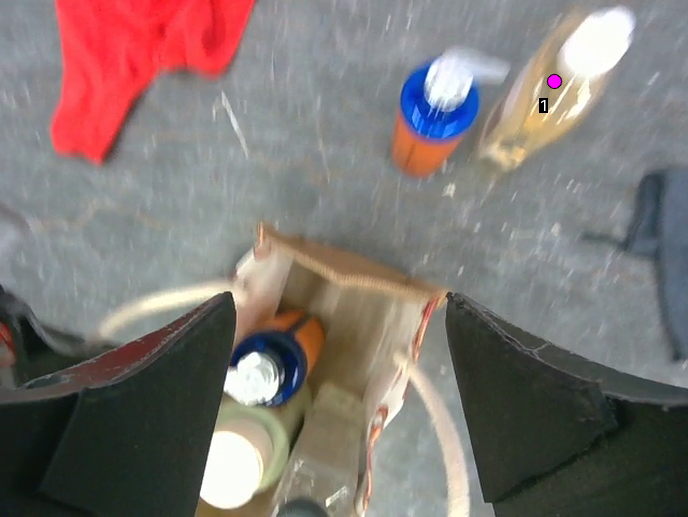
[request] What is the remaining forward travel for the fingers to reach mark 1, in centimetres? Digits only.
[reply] 17.1
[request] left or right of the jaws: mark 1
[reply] right
